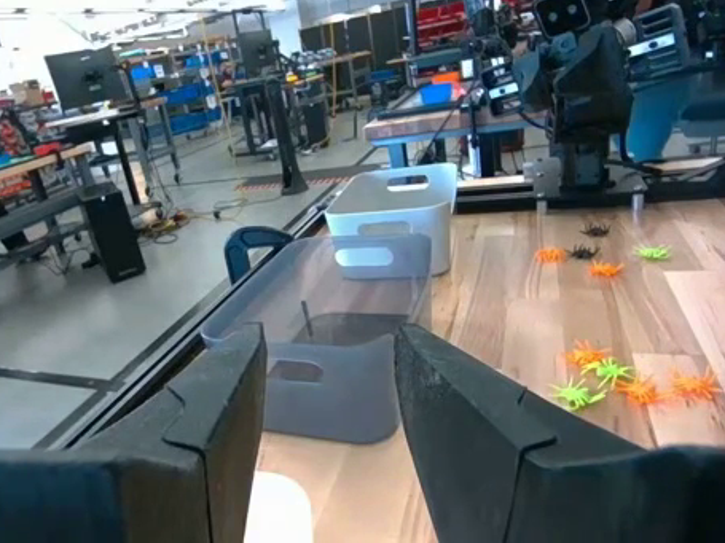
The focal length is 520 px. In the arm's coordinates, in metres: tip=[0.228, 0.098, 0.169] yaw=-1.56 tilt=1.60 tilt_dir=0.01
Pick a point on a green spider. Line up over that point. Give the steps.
Green spider: at (609, 370)
Where the gripper would land: below the image
Gap right in the image: about 0.182 m
Gap up in the image: about 0.227 m
Image right, in the arm's axes = (cos(yaw), sin(yaw)) = (cos(-1.56), sin(-1.56)) = (0.011, -1.000)
Image up, in the arm's axes = (-sin(yaw), cos(yaw)) = (1.000, 0.011)
Move = gap right * image right + gap up * image up = 0.182 * (0.011, -1.000) + 0.227 * (1.000, 0.011) = (0.229, -0.180) m
Target = tip + move = (0.228, 0.098) + (0.229, -0.180) = (0.457, -0.082) m
Distance to move = sqrt(0.229^2 + (-0.180)^2) = 0.291 m
Lined up before moving (within 0.02 m)? 0.291 >= 0.02, so no
